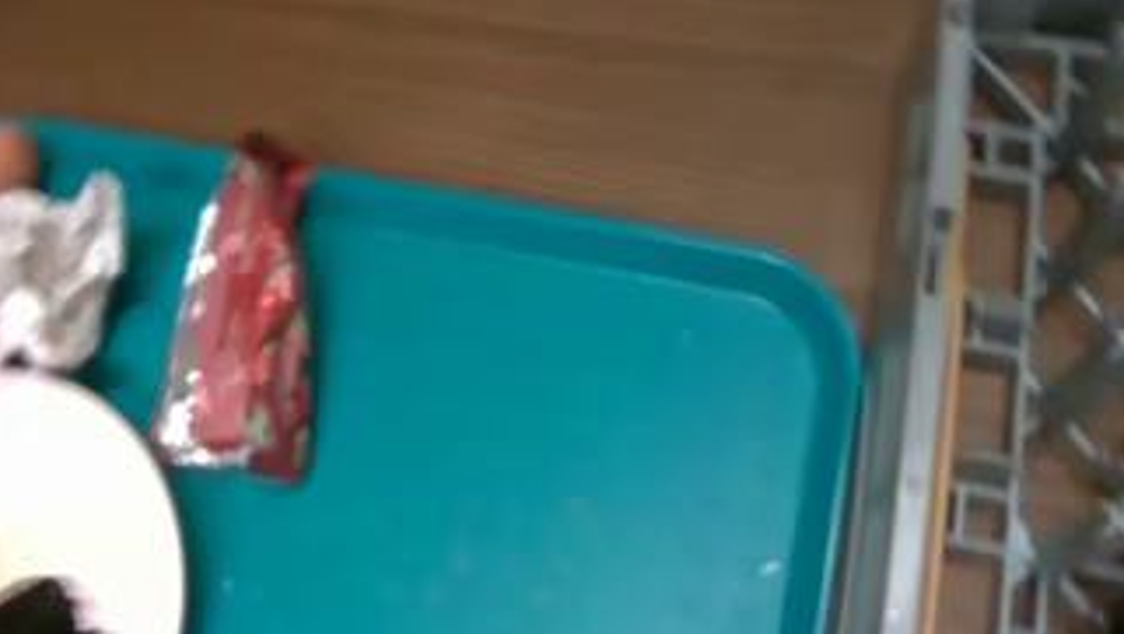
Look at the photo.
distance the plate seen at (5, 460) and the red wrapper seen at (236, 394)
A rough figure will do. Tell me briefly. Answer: About 0.10 meters, straight-line.
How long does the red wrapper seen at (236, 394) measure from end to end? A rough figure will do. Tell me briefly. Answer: Around 0.12 meters long.
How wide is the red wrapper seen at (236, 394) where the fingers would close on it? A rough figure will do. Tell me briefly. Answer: Somewhere near 0.05 meters.
